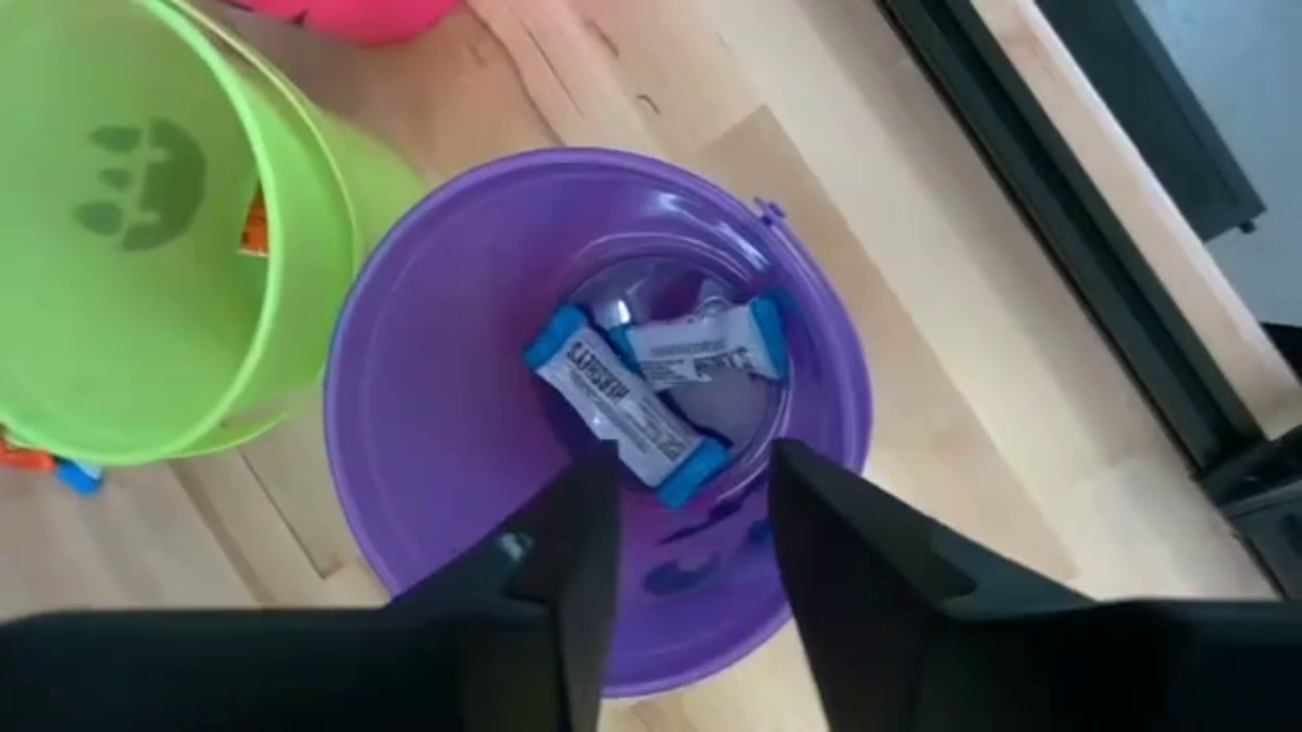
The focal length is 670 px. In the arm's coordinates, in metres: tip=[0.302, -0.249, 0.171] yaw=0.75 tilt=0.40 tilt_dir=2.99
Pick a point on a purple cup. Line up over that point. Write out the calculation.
Purple cup: at (572, 224)
Where the gripper would land: (775, 394)
Error right in the image ≈ -0.066 m
Error up in the image ≈ 0.060 m
Image right, in the arm's axes = (cos(yaw), sin(yaw)) = (cos(0.75), sin(0.75)) = (0.732, 0.682)
Image up, in the arm's axes = (-sin(yaw), cos(yaw)) = (-0.682, 0.732)
Move = error right × image right + error up × image up = -0.066 × (0.732, 0.682) + 0.060 × (-0.682, 0.732) = (-0.089, -0.001) m
Goal = tip + move = (0.302, -0.249) + (-0.089, -0.001) = (0.213, -0.250) m
Distance to move = √((-0.089)² + (-0.001)²) = 0.089 m
Already lined up (within 0.02 m)? 0.089 ≥ 0.02, so no
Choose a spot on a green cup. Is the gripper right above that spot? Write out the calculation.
Green cup: at (165, 346)
Where the gripper would land: (775, 394)
Error right in the image ≈ -0.247 m
Error up in the image ≈ 0.017 m
Image right, in the arm's axes = (cos(yaw), sin(yaw)) = (cos(0.75), sin(0.75)) = (0.732, 0.682)
Image up, in the arm's axes = (-sin(yaw), cos(yaw)) = (-0.682, 0.732)
Move = error right × image right + error up × image up = -0.247 × (0.732, 0.682) + 0.017 × (-0.682, 0.732) = (-0.192, -0.156) m
Goal = tip + move = (0.302, -0.249) + (-0.192, -0.156) = (0.110, -0.405) m
Distance to move = √((-0.192)² + (-0.156)²) = 0.247 m
Lined up (within 0.02 m)? 0.247 ≥ 0.02, so no
